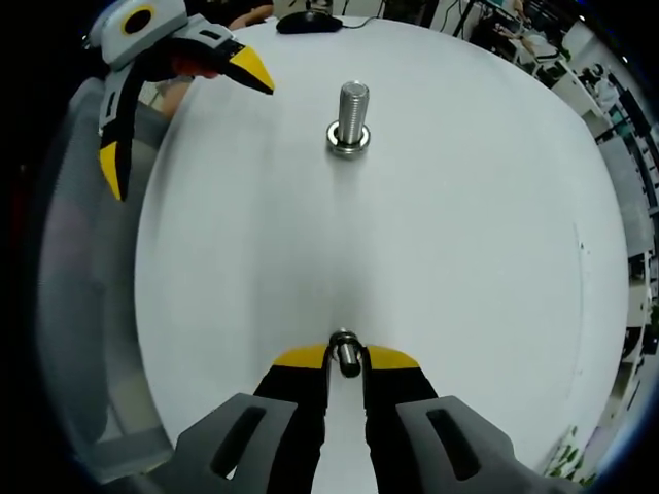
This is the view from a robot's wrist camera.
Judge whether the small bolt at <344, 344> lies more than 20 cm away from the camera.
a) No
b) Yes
a) No
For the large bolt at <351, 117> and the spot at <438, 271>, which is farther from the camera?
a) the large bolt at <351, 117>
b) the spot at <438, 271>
b) the spot at <438, 271>
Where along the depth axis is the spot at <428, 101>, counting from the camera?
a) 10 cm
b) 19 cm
b) 19 cm
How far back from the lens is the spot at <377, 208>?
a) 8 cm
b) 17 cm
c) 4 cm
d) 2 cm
b) 17 cm
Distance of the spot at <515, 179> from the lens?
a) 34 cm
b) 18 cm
b) 18 cm
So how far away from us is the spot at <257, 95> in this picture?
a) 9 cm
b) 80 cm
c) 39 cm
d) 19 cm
d) 19 cm
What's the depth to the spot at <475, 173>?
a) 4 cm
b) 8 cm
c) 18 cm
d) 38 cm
c) 18 cm
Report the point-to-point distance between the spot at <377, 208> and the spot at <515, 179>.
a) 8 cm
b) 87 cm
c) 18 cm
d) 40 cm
c) 18 cm
